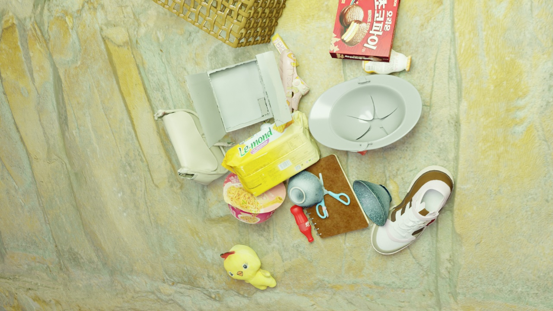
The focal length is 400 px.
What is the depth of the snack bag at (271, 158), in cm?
103.8
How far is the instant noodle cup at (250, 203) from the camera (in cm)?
114.3
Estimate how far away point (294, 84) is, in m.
0.98
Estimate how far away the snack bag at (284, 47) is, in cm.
103.7
